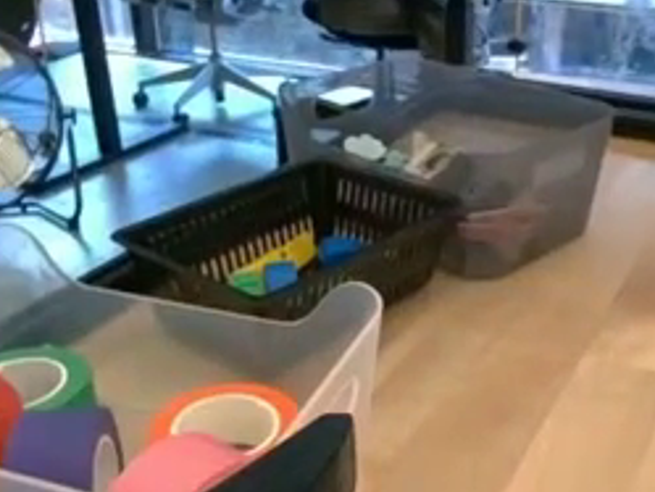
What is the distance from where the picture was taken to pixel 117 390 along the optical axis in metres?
0.411

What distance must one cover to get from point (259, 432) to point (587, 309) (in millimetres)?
221

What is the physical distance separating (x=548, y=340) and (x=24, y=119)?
8.354ft

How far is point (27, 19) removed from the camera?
12.152 feet

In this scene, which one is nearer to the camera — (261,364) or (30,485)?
(30,485)

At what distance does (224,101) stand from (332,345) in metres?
3.400

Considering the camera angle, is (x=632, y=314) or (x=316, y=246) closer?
(x=632, y=314)

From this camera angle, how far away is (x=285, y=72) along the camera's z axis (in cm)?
375.3

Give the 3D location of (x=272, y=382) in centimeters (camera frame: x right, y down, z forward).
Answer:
(-2.4, 6.3, 39.3)

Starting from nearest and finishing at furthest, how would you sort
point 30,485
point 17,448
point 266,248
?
point 30,485
point 17,448
point 266,248

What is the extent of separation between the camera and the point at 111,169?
3.042m

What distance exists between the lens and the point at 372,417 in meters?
0.386

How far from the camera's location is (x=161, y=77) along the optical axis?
3656mm

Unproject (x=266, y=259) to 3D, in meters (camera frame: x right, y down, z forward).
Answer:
(-0.034, 0.008, 0.503)

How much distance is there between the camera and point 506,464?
35.3 centimetres

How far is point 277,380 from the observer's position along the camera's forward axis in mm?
388

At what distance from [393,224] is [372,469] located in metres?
0.190

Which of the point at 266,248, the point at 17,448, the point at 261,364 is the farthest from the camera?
the point at 266,248

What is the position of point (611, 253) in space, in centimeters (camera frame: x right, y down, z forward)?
(18.2, 0.5, 52.8)

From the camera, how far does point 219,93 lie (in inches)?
143.64

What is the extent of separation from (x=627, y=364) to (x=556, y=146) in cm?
14.8

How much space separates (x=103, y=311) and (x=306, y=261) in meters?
0.124
